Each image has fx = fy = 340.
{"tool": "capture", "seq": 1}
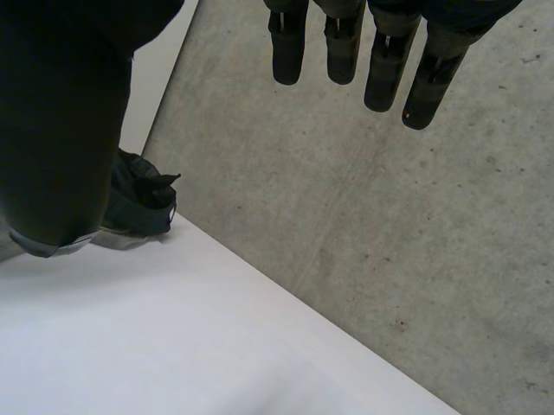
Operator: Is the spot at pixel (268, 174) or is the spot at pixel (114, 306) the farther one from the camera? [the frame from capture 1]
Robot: the spot at pixel (268, 174)
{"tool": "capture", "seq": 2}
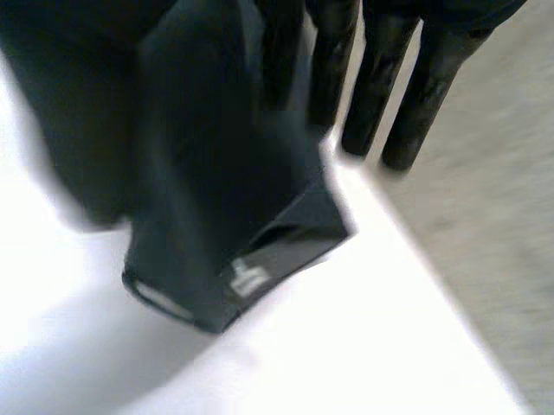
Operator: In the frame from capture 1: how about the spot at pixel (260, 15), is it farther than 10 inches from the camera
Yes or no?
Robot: yes
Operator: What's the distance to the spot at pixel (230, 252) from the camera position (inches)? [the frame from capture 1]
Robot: 31.5 inches
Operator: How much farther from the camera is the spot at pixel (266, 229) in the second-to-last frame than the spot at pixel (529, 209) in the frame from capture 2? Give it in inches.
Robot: 7.7 inches
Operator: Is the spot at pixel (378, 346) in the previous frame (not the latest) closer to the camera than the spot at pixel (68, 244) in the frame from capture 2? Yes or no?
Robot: no
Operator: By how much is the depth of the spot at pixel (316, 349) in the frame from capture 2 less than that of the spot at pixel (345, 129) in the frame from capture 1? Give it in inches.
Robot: 12.9 inches
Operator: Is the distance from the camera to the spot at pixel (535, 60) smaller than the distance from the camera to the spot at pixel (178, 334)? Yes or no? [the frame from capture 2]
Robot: no
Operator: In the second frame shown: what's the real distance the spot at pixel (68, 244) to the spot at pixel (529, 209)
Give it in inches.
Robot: 26.3 inches
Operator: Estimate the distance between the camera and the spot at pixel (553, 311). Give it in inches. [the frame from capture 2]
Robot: 22.2 inches
